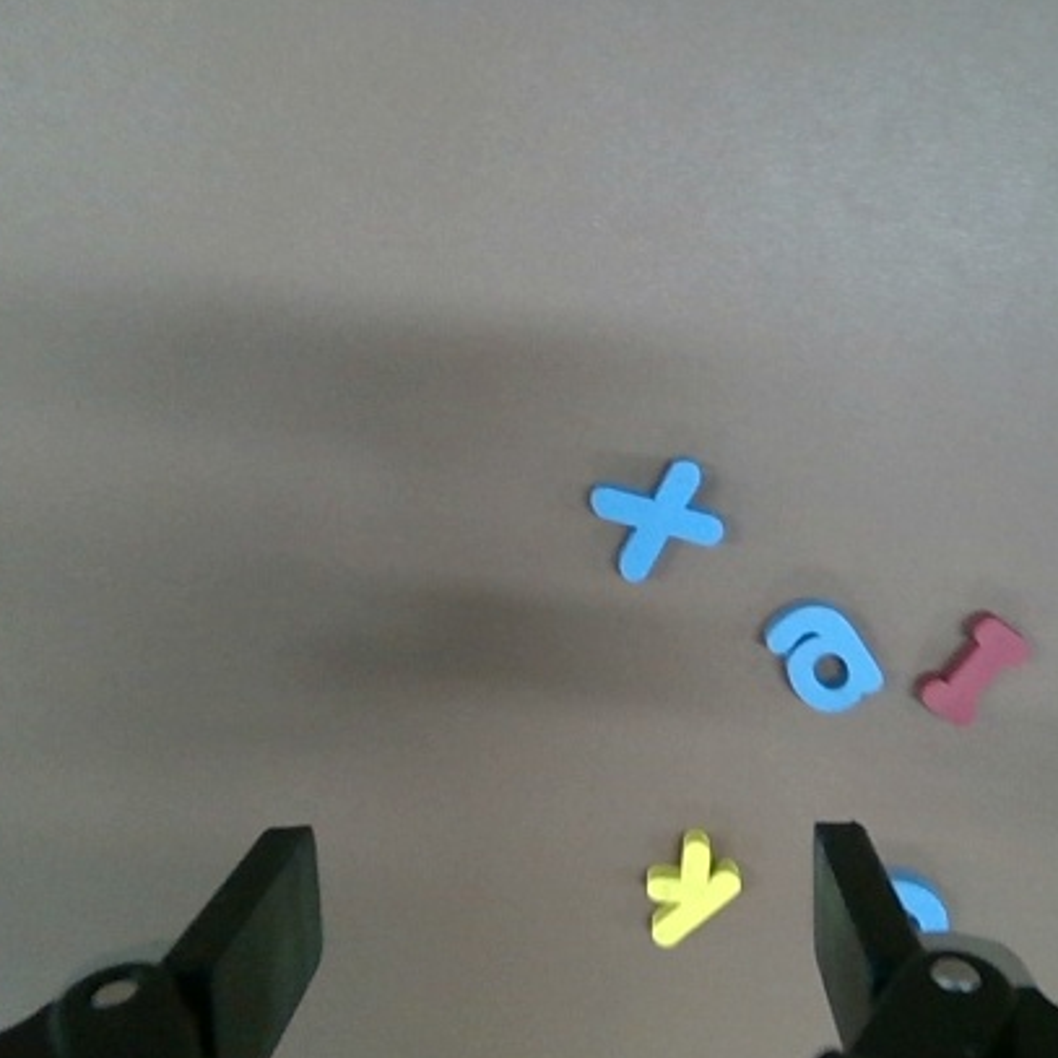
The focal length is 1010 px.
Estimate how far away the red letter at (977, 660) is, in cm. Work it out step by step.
True size: about 3.3 cm
Endpoints: (933, 710), (1010, 626)
Apparent size = sqrt((1010 - 933)^2 + (710 - 626)^2) = 114 px
Depth = focal length * true size / apparent size = 1010 * 3.3 / 114 = 29.2 cm
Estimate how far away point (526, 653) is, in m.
0.30
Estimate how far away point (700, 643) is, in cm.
29.4
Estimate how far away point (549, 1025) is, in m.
0.32
